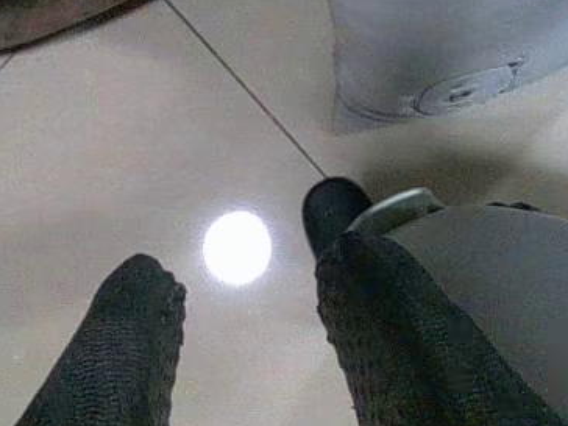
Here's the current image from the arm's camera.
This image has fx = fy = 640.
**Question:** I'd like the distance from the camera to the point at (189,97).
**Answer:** ~61.0 centimeters

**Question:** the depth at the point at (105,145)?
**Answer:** ~61.1 centimeters

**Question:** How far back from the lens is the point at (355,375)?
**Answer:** ~9.0 centimeters

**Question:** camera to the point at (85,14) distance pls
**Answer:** ~52.3 centimeters

